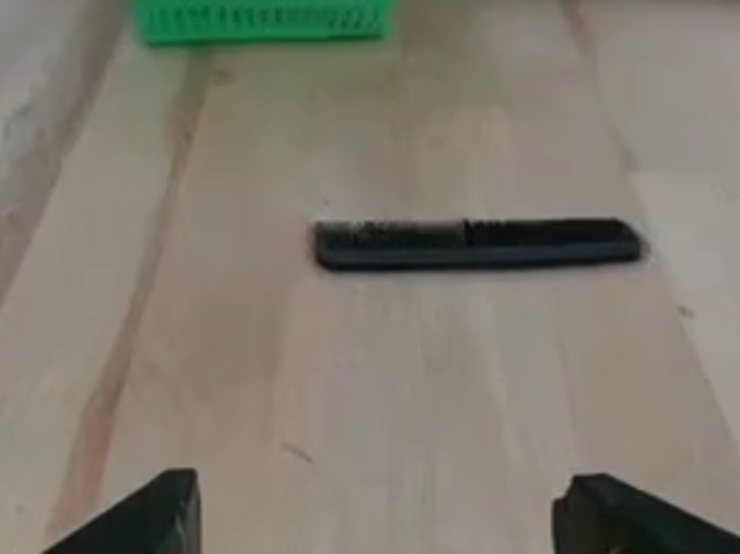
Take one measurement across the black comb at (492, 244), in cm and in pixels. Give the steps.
Actual size: about 12.4 cm
Opposite edges: (315, 248), (640, 241)
Size in the image = sqrt((640 - 315)^2 + (248 - 241)^2) = 325 px
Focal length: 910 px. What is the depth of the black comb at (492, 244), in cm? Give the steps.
Distance = focal length * actual size / size in the image = 910 * 12.4 / 325 = 34.7 cm
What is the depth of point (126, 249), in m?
0.330
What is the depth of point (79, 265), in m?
0.322
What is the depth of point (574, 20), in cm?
49.4
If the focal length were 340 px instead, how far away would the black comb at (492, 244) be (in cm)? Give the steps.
Distance = focal length * actual size / size in the image = 340 * 12.4 / 325 = 13.0 cm
